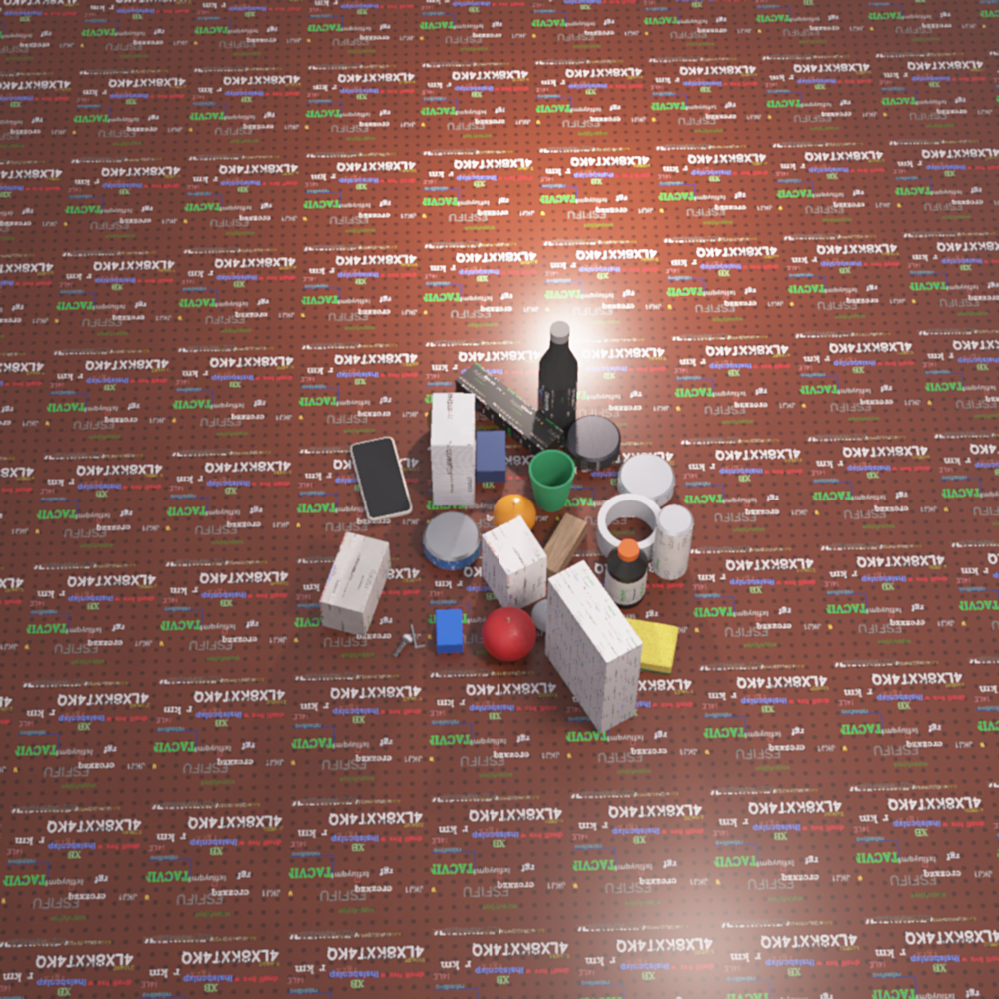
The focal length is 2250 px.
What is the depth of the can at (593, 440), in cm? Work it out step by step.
Real size ≈ 8.9 cm
Edges: (593, 415), (593, 471)
Size in pixels = 471 − 415 = 56 px
Distance = focal length × real size / size in pixels = 2250 × 8.9 / 56 = 357.6 cm
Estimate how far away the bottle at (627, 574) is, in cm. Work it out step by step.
Real size ≈ 5.7 cm
Edges: (607, 572), (646, 576)
Size in pixels = √((646 − 607)² + (576 − 572)²) = 39 px
Distance = focal length × real size / size in pixels = 2250 × 5.7 / 39 = 328.8 cm
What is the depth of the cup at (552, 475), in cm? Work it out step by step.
Real size ≈ 9.2 cm
Edges: (552, 450), (552, 510)
Size in pixels = 510 − 450 = 60 px
Distance = focal length × real size / size in pixels = 2250 × 9.2 / 60 = 345.0 cm
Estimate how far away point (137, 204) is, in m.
3.701
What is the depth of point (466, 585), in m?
3.325
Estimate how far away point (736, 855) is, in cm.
310.3
